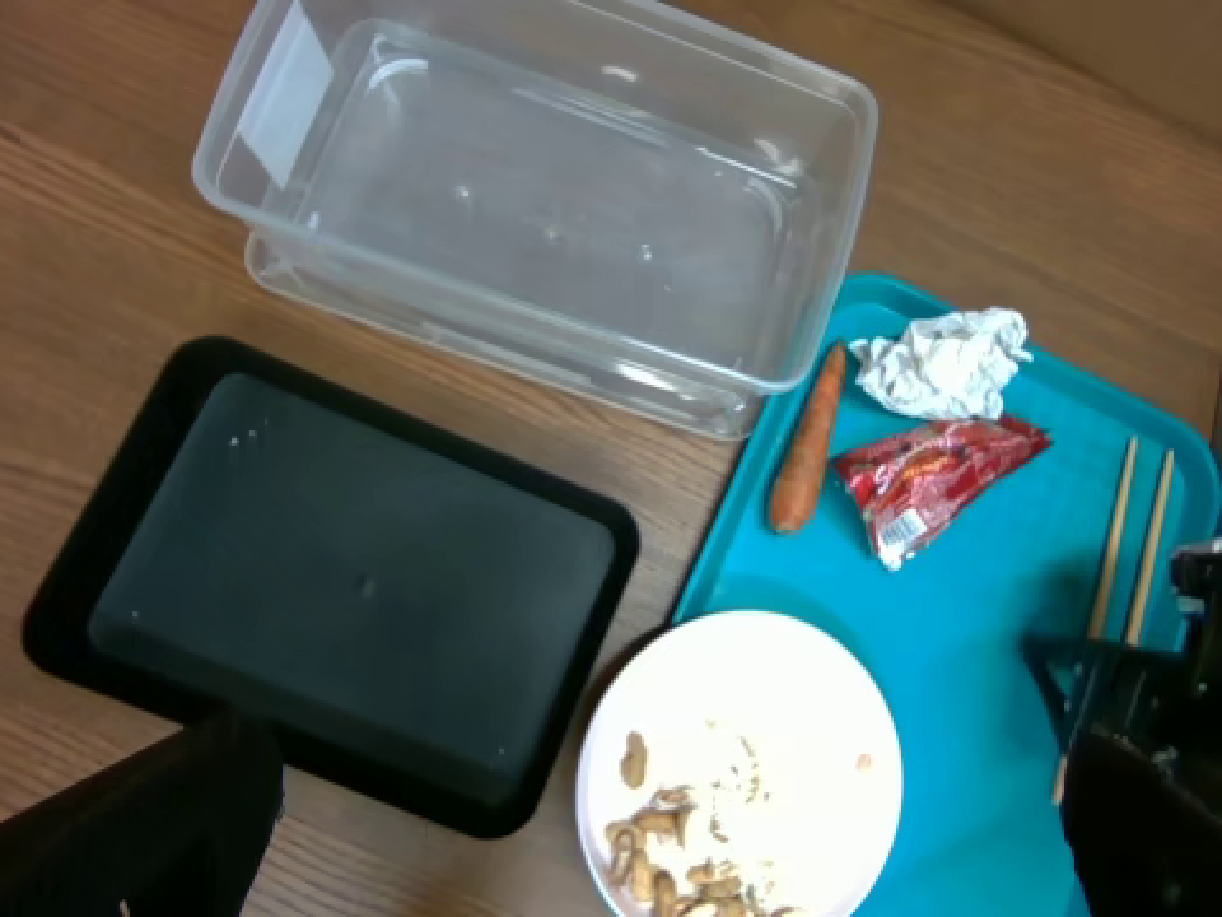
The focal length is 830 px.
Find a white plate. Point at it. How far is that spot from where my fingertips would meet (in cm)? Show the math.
Where the fingertips would meet: at (667, 754), depth: about 9.5 cm
White plate: at (749, 676), depth: about 47.8 cm
Ahead = object depth - fingertip depth = 47.8 - 9.5 = 38.3 cm
Right of the fingertips: about 4.4 cm
Down from the fingertips: about 9.0 cm
Straight-line distance = sqrt(ahead^2 + right^2 + down^2) = sqrt(38.3^2 + 4.4^2 + 9.0^2) = 39.6 cm
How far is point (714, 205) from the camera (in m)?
0.532
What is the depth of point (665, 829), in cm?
44.9
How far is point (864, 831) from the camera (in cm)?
47.2
